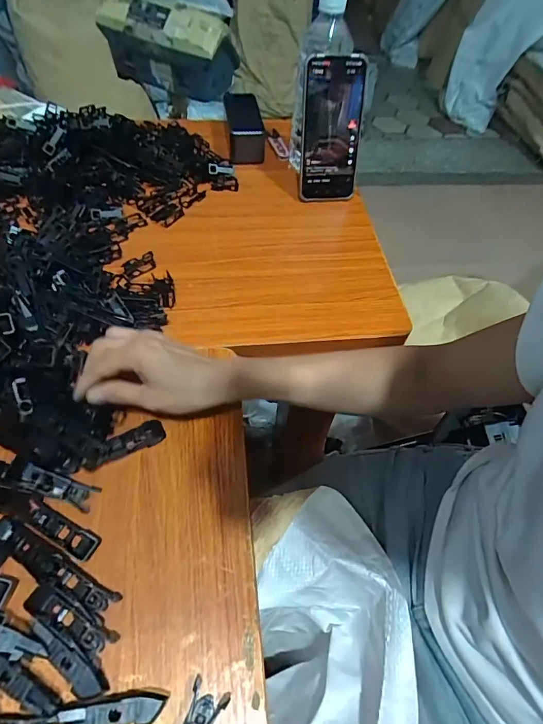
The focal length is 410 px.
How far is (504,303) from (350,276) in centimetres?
60.6

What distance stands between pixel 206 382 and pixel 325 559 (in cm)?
21.1

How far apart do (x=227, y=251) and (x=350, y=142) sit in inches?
8.66

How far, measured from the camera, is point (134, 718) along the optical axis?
246 mm

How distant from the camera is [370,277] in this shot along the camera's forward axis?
49.7cm

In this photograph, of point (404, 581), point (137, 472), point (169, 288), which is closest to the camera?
point (137, 472)

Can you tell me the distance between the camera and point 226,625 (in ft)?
0.95

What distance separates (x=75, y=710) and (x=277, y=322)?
0.35 meters

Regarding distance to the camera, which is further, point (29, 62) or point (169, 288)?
point (29, 62)

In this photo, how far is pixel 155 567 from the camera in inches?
12.09

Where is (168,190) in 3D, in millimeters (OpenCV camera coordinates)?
(-143, -237, 562)

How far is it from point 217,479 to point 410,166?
1803mm

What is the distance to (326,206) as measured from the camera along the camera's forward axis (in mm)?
570

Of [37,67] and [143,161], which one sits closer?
[143,161]

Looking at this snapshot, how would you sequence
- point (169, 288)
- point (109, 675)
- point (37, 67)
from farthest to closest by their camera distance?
point (37, 67) → point (169, 288) → point (109, 675)

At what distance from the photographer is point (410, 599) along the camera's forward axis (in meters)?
0.38

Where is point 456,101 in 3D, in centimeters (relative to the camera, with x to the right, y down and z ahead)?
(85.7, -121.1, 188.6)

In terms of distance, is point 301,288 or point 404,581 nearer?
point 404,581

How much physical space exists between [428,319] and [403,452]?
62.5cm

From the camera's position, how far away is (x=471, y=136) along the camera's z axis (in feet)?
6.24

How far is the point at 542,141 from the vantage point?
1888 millimetres

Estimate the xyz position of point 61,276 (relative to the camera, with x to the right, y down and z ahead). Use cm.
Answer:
(-21.0, -8.5, 40.6)

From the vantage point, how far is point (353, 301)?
0.47 meters
